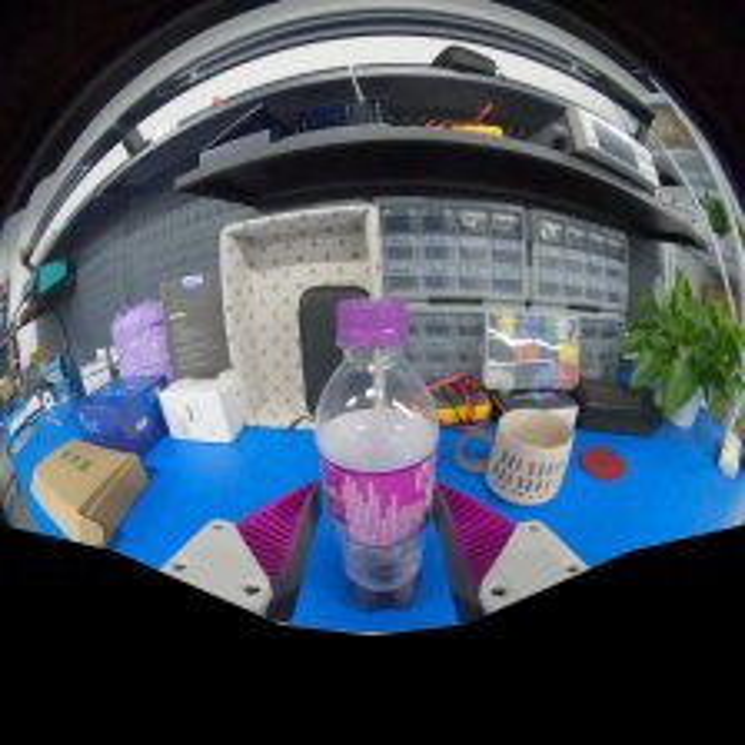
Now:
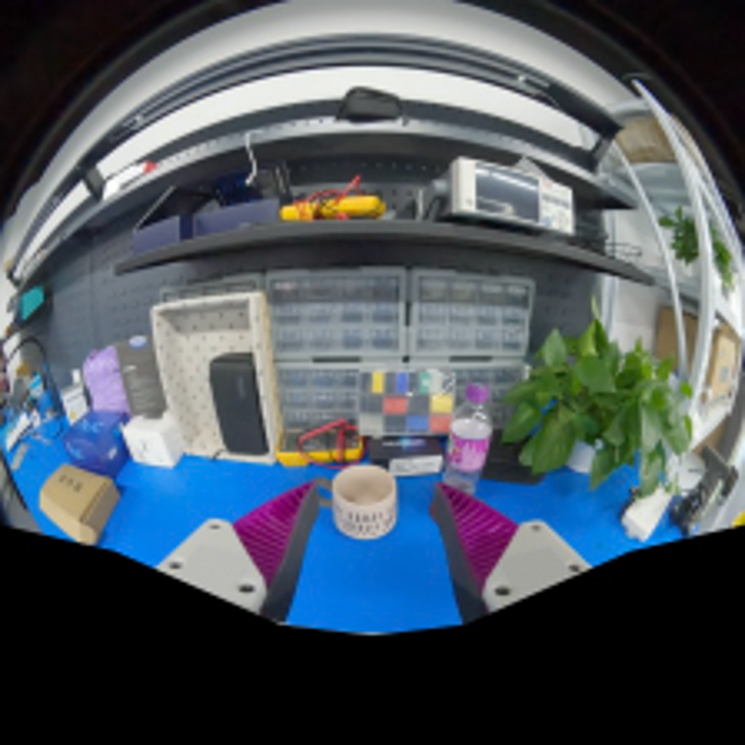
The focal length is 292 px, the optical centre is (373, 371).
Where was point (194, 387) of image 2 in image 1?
[266, 339]
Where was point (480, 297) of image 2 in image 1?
[588, 245]
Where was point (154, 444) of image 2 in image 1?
[206, 409]
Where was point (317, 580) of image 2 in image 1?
hidden
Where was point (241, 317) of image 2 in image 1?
[342, 245]
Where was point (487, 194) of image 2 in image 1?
[603, 139]
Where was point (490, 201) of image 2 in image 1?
[606, 144]
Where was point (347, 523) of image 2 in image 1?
[522, 483]
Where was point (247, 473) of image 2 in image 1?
hidden
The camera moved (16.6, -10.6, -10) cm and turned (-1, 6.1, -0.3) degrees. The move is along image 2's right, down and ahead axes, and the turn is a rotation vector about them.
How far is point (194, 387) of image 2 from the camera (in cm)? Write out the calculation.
Same point in image 1: (266, 339)
Lens distortion: too large to triangulate
Estimated depth ≈ 58.6 cm
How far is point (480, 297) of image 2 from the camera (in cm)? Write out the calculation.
Same point in image 1: (588, 245)
Lens distortion: too large to triangulate
Estimated depth ≈ 55.6 cm
